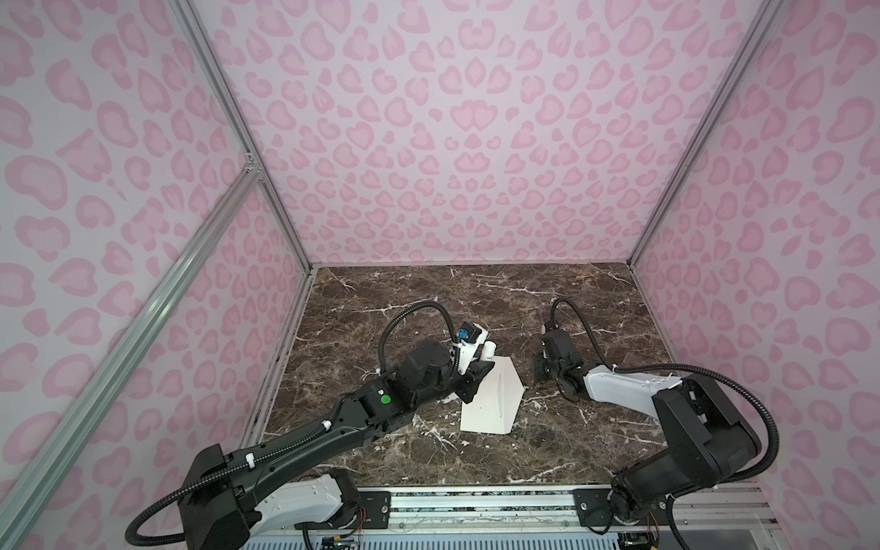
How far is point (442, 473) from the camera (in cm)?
79.9
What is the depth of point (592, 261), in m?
1.265
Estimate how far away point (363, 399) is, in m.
0.530
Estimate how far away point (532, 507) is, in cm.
76.3
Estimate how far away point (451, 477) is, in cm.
79.5
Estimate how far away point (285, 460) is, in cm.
44.1
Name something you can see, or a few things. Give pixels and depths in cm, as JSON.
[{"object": "cream white envelope", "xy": [493, 407], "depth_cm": 89.5}, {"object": "white glue stick", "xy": [489, 349], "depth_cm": 69.0}, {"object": "metal base rail", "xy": [534, 508], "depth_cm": 76.0}]
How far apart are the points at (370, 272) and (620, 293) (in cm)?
85.8
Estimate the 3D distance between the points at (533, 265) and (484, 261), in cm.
17.6
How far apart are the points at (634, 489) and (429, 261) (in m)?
0.900
